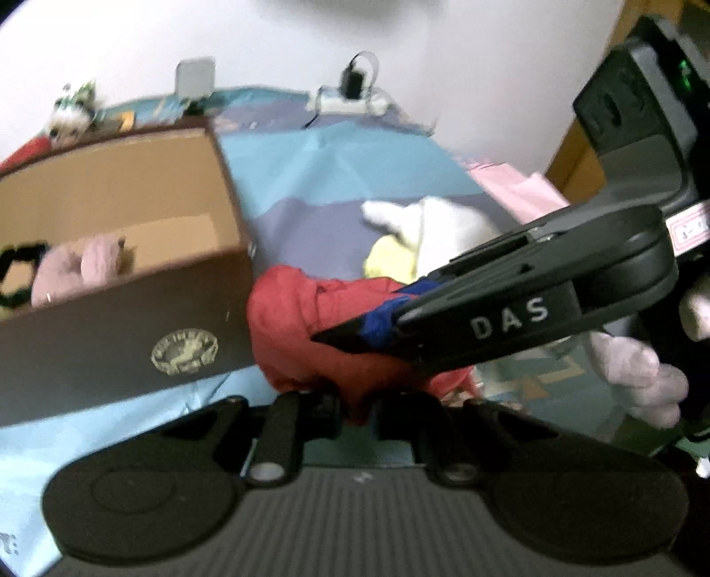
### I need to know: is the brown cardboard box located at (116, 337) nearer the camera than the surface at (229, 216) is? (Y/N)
Y

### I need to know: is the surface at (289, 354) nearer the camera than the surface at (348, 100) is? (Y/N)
Y

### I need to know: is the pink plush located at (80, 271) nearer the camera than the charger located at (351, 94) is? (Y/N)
Y

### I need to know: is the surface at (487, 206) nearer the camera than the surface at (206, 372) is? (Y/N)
N

